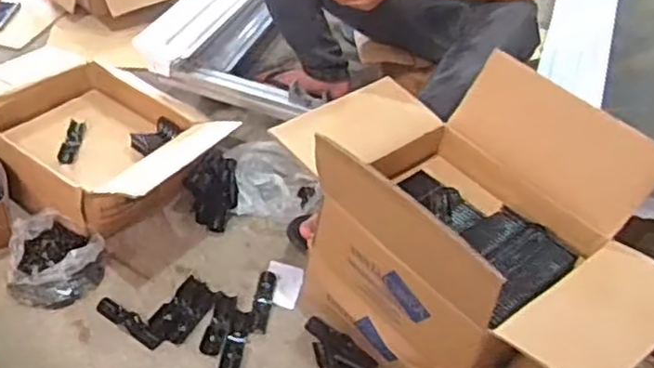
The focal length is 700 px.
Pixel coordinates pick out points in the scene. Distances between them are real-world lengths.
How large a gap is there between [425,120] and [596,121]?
252 millimetres

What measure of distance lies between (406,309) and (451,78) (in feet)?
1.420

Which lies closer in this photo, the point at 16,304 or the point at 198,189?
the point at 16,304

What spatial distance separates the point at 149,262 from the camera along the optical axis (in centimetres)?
121.7

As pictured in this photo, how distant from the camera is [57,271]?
112.5 cm

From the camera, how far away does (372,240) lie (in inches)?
38.89

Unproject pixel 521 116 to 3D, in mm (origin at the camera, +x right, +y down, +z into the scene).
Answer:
(284, -98, 1111)

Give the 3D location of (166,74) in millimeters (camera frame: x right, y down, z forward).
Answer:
(-321, -217, 1393)

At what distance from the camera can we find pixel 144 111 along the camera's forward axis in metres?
1.398

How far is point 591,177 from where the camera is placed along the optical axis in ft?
3.480

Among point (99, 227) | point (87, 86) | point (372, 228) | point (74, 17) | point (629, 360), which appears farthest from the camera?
point (74, 17)

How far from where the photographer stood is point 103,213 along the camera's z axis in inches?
47.36

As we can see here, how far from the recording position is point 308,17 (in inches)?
57.90

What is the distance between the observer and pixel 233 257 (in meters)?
1.264

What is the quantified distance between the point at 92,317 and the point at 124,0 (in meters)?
0.944

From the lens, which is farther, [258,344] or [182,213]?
[182,213]

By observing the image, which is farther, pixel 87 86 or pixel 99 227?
pixel 87 86

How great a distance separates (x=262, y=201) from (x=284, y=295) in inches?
8.31

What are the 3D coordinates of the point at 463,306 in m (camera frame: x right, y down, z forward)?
(0.163, 0.151, 0.885)

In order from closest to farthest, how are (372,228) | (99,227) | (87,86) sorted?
(372,228)
(99,227)
(87,86)

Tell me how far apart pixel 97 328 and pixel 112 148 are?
15.08 inches

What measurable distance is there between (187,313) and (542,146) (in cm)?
60.9

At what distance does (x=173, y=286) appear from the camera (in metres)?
1.190
